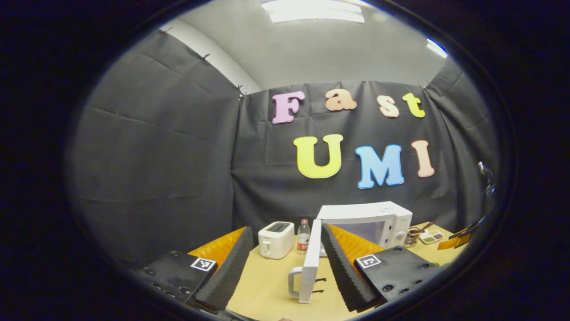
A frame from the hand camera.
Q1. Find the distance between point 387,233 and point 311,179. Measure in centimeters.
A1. 61.3 centimeters.

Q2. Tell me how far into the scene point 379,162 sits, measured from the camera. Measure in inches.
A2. 33.0 inches.

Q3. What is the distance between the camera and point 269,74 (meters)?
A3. 2.270 meters.

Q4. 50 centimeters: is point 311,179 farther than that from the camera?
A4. Yes.

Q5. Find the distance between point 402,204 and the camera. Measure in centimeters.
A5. 72.7 centimeters.

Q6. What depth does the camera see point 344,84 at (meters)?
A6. 1.041 meters.

